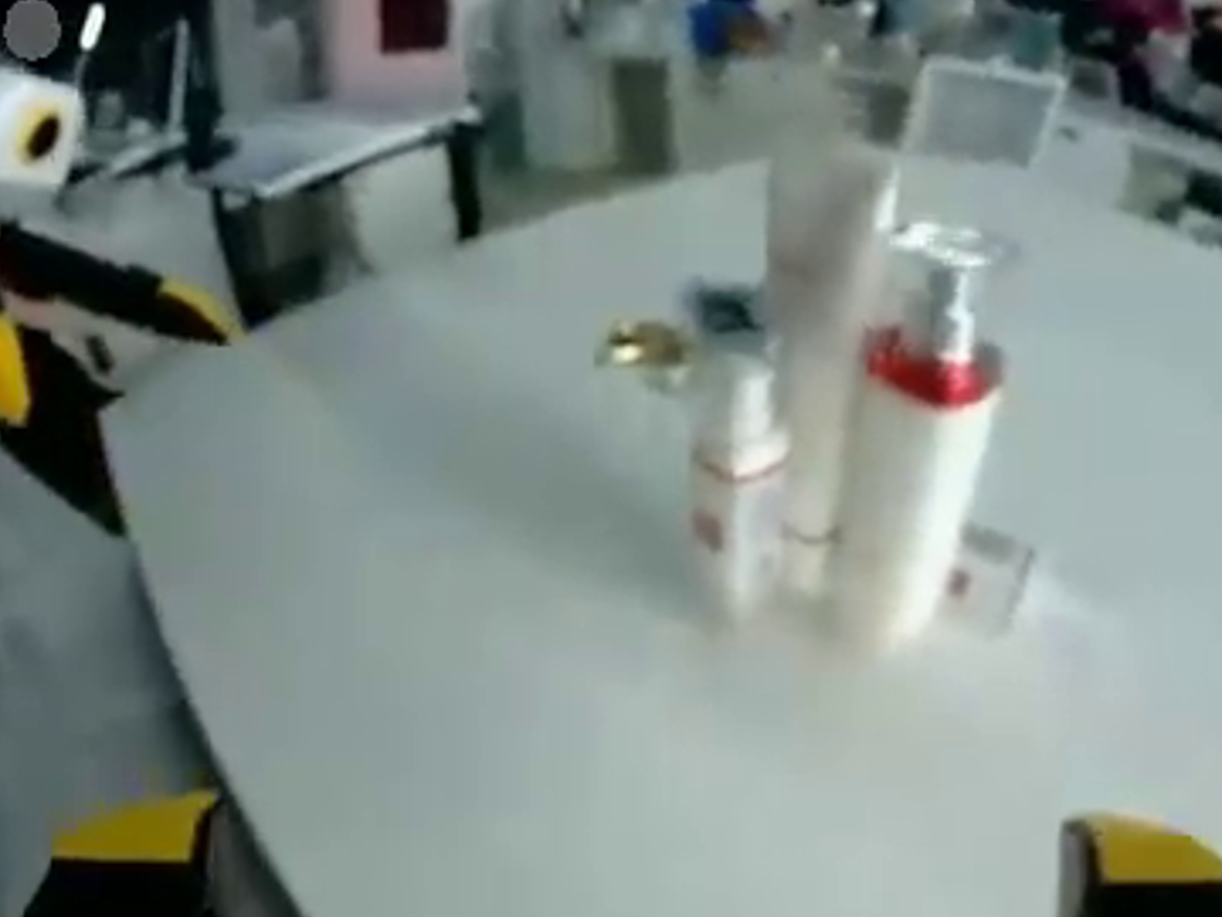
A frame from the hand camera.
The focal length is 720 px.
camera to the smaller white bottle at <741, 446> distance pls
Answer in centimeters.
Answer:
23.8 cm
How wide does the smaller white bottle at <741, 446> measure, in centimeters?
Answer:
3.2 cm
